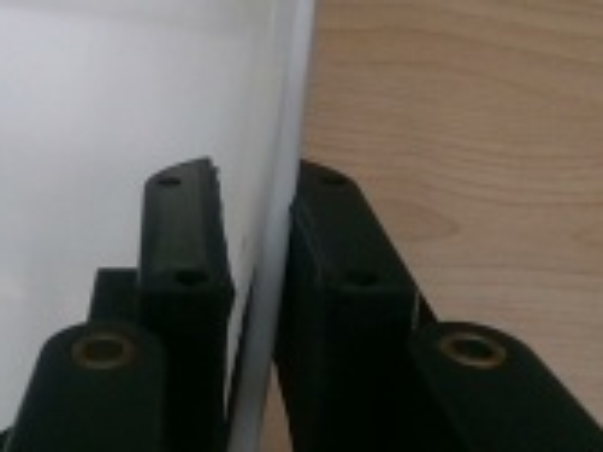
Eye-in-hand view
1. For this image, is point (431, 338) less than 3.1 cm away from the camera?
no
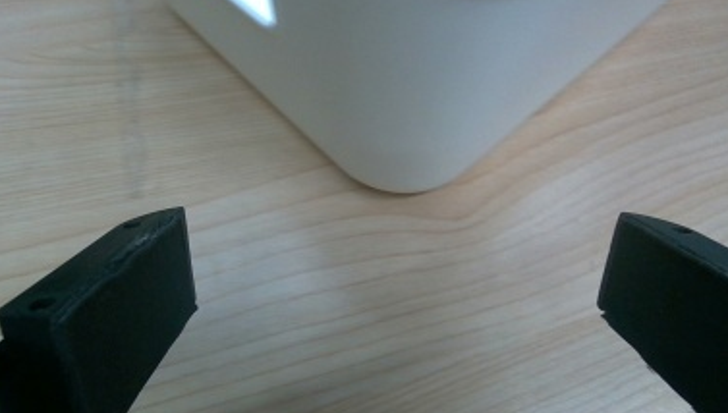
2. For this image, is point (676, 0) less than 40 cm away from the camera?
yes
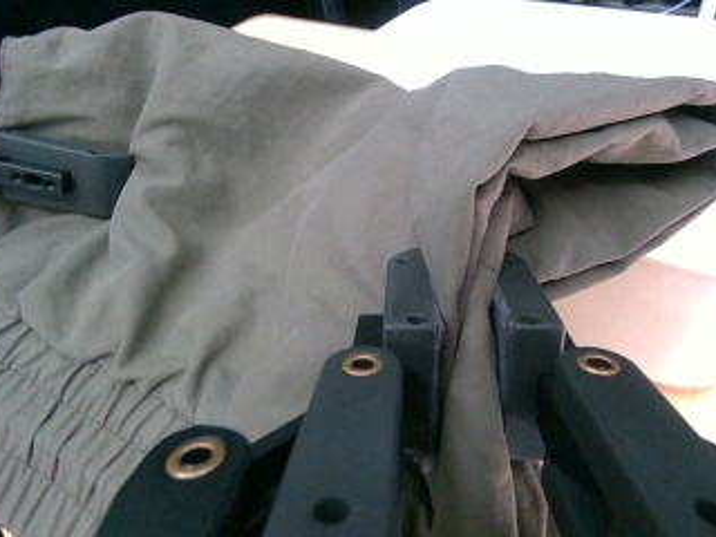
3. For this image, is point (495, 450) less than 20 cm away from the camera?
yes
